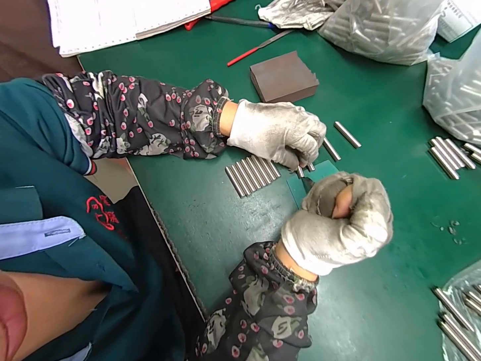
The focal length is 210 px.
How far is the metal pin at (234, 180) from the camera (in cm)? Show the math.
Edge pixels: (225, 166), (243, 197)
Actual size ≈ 4.8 cm
Size in pixels = √((243 − 225)² + (197 − 166)²) = 36 px
Depth = focal length × actual size / size in pixels = 210 × 4.8 / 36 = 28.0 cm
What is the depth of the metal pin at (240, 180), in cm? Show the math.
Edge pixels: (233, 164), (249, 195)
Actual size ≈ 4.7 cm
Size in pixels = √((249 − 233)² + (195 − 164)²) = 35 px
Depth = focal length × actual size / size in pixels = 210 × 4.7 / 35 = 28.2 cm
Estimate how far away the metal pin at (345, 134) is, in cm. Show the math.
Edge pixels: (334, 121), (359, 147)
Actual size ≈ 5.0 cm
Size in pixels = √((359 − 334)² + (147 − 121)²) = 36 px
Depth = focal length × actual size / size in pixels = 210 × 5.0 / 36 = 29.2 cm
